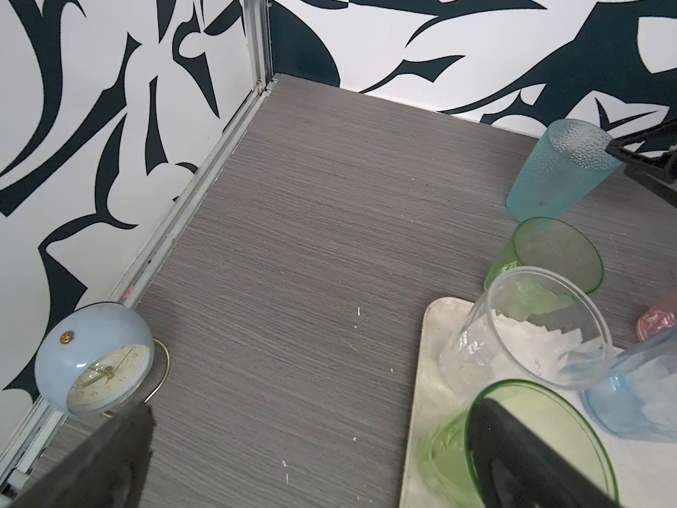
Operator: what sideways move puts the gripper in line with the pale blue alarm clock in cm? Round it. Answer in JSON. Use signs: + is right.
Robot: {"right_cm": -17}
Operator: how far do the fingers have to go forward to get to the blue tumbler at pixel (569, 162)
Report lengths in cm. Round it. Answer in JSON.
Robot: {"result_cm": 29}
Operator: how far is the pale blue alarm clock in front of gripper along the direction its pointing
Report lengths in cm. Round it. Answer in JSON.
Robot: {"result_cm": 13}
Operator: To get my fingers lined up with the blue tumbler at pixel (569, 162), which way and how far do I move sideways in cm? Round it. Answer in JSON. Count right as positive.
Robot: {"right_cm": 28}
